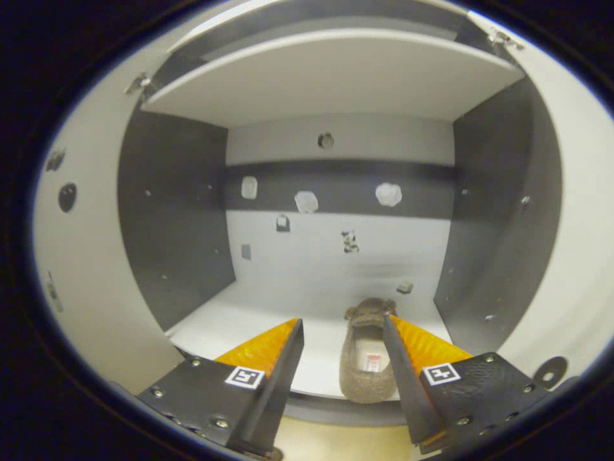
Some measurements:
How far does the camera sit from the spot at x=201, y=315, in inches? 14.6 inches
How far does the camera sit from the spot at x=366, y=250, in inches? 15.9 inches
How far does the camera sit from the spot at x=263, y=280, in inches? 19.7 inches
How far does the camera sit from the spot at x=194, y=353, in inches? 10.4 inches
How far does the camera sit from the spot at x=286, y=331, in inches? 5.0 inches
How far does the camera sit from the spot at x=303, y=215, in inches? 16.6 inches
